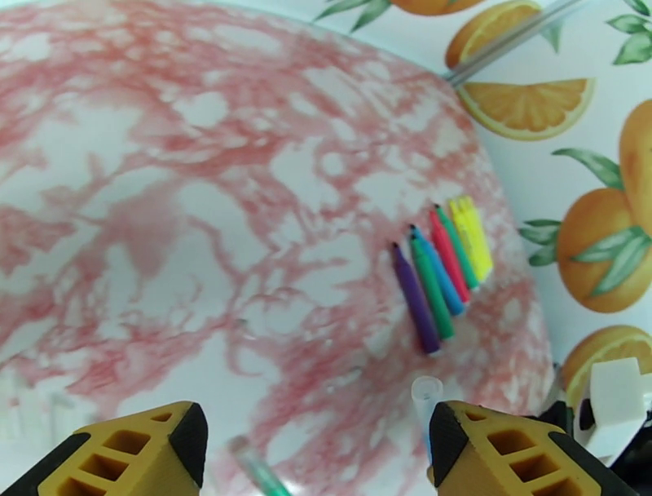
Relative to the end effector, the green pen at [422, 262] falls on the right.
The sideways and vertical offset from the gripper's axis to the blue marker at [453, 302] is 15 cm right and 14 cm down.
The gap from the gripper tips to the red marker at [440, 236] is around 34 cm.
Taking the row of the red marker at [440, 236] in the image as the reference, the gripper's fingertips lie below it.
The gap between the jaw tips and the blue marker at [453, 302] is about 32 cm.
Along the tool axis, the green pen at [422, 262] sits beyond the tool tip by 25 cm.
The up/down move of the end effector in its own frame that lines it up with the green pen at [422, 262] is 9 cm down.
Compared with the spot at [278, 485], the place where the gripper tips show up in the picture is higher.
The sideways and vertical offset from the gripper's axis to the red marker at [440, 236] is 14 cm right and 8 cm down.
